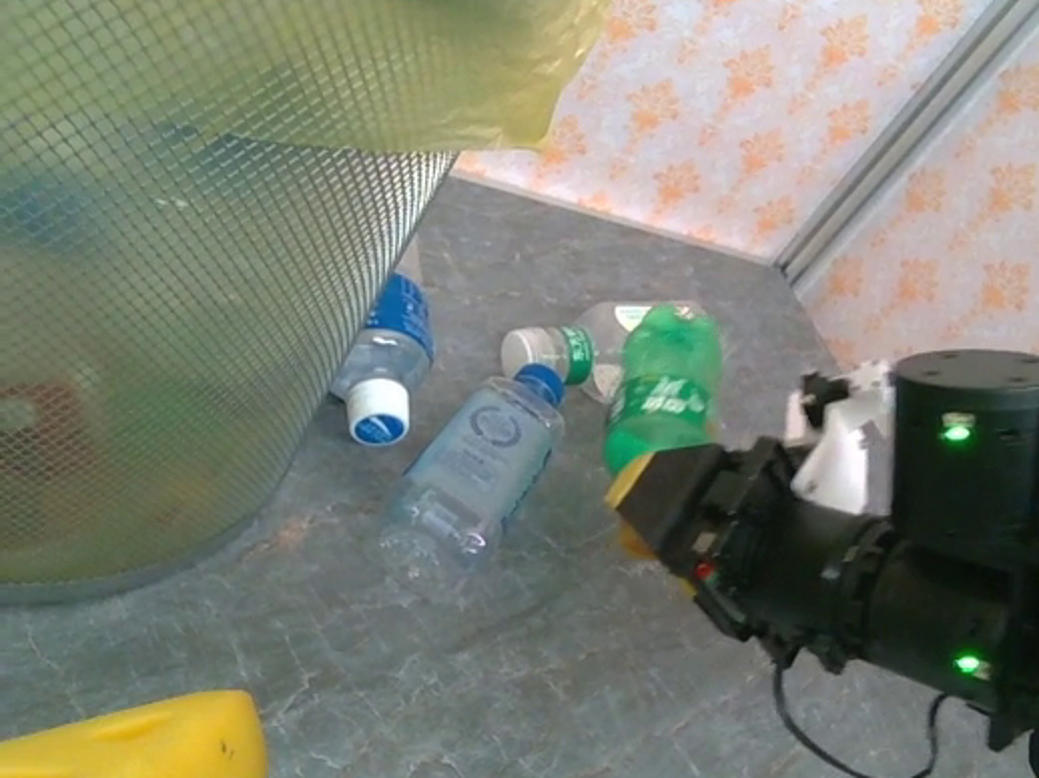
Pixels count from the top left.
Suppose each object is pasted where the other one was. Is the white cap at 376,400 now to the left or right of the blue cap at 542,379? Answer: Right
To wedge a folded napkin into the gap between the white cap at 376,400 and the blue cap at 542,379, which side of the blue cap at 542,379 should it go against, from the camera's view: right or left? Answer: Left
